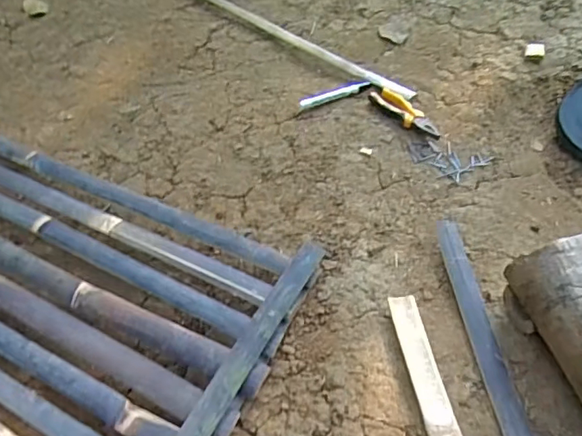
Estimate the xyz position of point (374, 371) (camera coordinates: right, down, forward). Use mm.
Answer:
(95, 176, 591)

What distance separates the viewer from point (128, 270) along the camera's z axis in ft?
2.253

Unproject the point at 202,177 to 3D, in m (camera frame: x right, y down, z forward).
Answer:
(-0.144, -0.066, 0.821)

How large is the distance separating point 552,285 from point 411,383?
17.9 cm

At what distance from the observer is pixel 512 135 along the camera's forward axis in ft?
2.894

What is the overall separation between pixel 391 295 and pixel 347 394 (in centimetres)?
14.7

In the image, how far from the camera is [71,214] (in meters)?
0.761

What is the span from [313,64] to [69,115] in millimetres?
486

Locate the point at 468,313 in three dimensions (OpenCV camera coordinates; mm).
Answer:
(212, 114, 625)

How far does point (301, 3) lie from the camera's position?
118.0cm

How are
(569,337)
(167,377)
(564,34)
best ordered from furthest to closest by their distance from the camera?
(564,34), (167,377), (569,337)

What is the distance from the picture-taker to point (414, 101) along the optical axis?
0.932 meters

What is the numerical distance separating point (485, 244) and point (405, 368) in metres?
0.233

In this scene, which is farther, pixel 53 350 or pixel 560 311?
pixel 53 350

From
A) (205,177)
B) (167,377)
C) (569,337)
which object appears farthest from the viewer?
(205,177)

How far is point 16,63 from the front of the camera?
3.521 feet

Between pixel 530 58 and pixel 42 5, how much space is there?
1120 mm

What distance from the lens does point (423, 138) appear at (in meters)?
0.865

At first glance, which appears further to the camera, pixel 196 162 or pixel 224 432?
pixel 196 162

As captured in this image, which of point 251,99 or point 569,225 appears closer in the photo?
point 569,225

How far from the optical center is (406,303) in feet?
2.069

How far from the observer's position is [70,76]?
1034 mm

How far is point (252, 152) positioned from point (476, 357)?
0.465 m
